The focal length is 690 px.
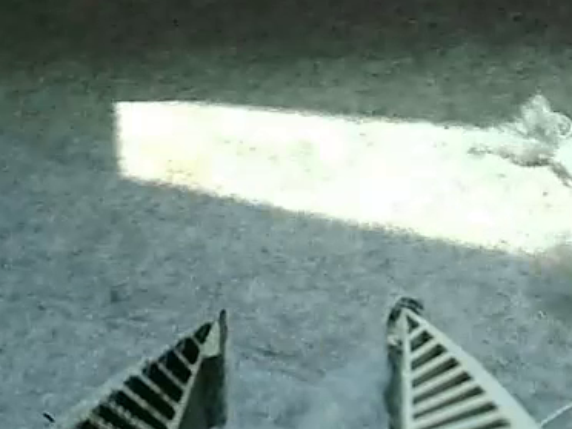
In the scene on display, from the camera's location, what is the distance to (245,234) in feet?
1.033

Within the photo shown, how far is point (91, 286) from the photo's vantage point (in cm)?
31.4

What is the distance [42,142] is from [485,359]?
10.29 inches

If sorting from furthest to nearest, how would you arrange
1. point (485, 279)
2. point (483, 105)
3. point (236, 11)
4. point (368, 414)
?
point (236, 11), point (483, 105), point (485, 279), point (368, 414)

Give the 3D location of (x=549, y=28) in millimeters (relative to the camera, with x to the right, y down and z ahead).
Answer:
(130, -92, 355)

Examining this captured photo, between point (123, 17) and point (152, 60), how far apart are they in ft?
0.180

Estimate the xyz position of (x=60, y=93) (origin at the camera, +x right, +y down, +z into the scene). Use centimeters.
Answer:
(-13.4, -7.2, 40.7)

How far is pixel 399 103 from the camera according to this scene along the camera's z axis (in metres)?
0.345

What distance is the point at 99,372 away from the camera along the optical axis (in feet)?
0.938

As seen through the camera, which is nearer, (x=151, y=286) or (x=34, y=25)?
(x=151, y=286)

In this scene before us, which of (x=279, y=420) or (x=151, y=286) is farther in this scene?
(x=151, y=286)

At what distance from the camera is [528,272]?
0.275 m

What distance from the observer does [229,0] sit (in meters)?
0.427

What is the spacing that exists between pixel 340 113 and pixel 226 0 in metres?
0.129

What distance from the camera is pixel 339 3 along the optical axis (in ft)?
1.320

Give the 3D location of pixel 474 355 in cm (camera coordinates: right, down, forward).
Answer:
(6.9, 5.2, 25.8)

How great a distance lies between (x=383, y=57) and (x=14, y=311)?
223 millimetres

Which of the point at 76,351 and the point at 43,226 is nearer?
the point at 76,351

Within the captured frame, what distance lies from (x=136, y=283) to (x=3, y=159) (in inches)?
5.12

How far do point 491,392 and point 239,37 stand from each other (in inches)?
12.97

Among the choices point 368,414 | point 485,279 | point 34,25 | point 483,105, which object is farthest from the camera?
point 34,25

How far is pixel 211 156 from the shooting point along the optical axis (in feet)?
1.148

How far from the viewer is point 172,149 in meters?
0.358
